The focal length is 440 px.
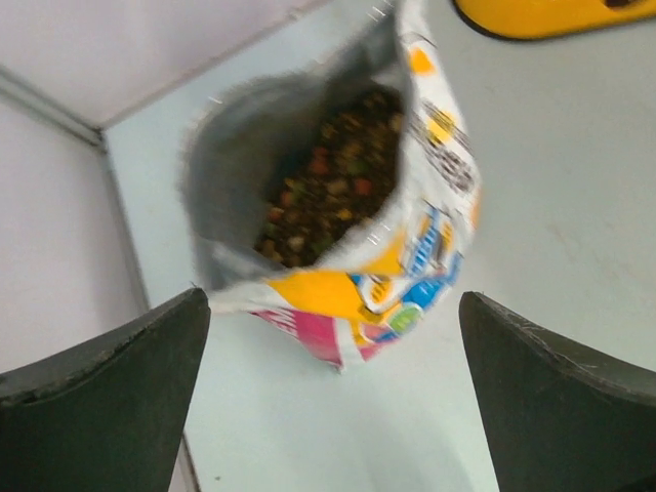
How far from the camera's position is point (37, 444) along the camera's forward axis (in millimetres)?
66

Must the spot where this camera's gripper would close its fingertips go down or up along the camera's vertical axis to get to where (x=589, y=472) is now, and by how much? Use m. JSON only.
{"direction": "down", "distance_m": 0.020}

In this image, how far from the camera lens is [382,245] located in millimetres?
241

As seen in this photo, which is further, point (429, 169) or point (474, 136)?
point (474, 136)

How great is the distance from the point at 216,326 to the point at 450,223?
1.149 feet

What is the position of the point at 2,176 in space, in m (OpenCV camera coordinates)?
(-0.389, -0.083, 0.529)

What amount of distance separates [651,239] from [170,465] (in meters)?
0.51

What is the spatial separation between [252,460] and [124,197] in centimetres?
41.5

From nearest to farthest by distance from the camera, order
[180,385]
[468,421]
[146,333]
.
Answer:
[146,333] < [180,385] < [468,421]

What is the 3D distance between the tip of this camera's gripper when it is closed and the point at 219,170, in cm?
19.8

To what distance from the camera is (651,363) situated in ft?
1.41

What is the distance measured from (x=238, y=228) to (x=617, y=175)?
417 mm

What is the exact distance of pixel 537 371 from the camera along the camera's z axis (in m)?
0.09

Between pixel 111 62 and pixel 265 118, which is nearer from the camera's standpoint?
pixel 265 118

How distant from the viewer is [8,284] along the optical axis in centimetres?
47.3

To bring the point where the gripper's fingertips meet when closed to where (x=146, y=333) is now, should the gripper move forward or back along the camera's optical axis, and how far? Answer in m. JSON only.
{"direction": "back", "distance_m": 0.046}

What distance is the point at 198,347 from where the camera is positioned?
0.460ft

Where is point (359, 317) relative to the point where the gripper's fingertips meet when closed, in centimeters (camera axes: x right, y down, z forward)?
(2.3, 3.6, 18.2)

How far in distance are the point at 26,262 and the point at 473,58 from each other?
23.29 inches

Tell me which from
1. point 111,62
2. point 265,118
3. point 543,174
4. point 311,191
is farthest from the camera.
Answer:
point 111,62

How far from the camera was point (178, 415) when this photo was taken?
0.407 ft

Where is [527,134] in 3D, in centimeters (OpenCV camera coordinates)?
(23.6, -13.1, 51.4)

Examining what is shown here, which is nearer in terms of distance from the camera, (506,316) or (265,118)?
(506,316)

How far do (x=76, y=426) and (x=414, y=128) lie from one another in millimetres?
251

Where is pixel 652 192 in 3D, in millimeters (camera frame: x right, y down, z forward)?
(349, -58, 463)

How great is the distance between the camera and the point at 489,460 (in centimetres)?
44.9

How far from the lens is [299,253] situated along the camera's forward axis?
0.40m
